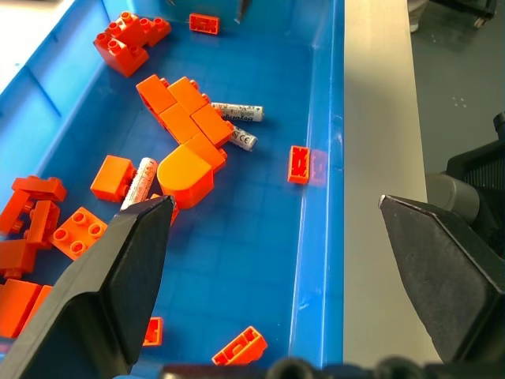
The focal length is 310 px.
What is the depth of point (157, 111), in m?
0.23
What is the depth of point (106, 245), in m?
0.07
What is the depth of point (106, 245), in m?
0.07
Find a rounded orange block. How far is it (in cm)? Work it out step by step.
Location: (185, 175)
Edge pixels: (165, 158), (204, 196)
Apparent size = sqrt((204 - 165)^2 + (196 - 158)^2) = 54 px
Physical size ≈ 3.7 cm
Depth = focal length * physical size / apparent size = 310 * 3.7 / 54 = 21.2 cm
